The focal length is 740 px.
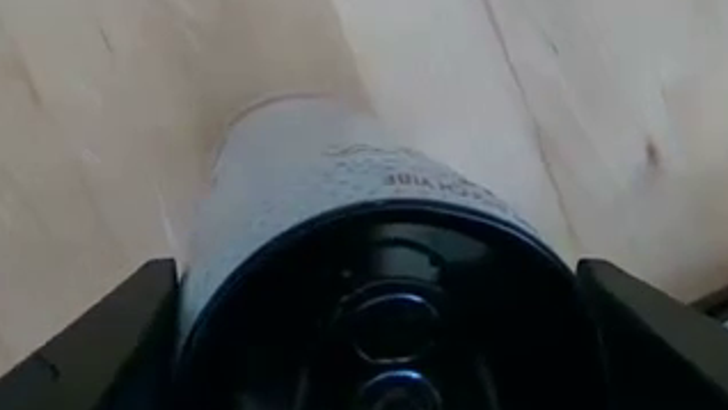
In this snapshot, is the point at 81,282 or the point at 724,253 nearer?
the point at 81,282

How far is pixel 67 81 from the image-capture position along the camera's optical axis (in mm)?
217

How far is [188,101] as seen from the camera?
225mm

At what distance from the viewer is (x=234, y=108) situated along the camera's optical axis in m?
0.228

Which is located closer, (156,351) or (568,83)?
(156,351)

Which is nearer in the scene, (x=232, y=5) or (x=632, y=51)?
(x=232, y=5)

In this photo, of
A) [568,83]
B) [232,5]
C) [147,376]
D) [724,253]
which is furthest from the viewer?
[724,253]

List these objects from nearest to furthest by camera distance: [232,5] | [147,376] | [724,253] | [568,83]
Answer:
[147,376] → [232,5] → [568,83] → [724,253]

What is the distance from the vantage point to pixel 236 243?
90 millimetres

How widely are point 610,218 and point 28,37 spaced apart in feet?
0.644

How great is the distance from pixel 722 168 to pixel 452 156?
9.6 cm

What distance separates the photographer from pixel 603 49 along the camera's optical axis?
0.244 metres

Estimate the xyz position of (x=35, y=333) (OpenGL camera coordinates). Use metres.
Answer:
(-0.106, -0.041, -0.234)

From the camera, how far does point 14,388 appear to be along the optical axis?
67 millimetres

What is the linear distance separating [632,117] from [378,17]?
0.303 feet

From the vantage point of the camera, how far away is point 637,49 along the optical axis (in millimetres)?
246

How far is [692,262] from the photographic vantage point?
0.878 ft

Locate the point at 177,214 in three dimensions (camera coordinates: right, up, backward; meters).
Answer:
(-0.059, -0.003, -0.232)

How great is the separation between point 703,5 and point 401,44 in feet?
0.333

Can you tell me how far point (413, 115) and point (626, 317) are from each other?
152mm

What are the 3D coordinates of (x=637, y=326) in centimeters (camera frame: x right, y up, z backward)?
(3.2, -1.4, -9.0)

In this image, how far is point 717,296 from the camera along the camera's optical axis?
0.269 m

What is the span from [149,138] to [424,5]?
0.311ft
